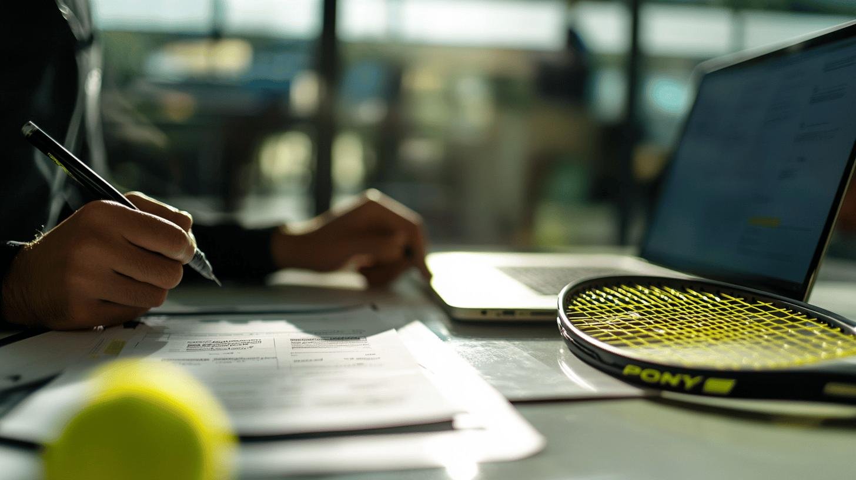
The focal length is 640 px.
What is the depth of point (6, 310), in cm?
34.2
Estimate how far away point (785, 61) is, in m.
0.442
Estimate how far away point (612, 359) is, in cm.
27.2
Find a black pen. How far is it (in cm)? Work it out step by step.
Pixel: (96, 183)
Endpoints: (22, 127), (221, 285)
Size in pixels = √((221 - 22)² + (285 - 127)²) = 254 px
Actual size ≈ 13.2 cm
Distance from the camera = focal length · actual size / size in pixels = 640 · 13.2 / 254 = 33.3 cm
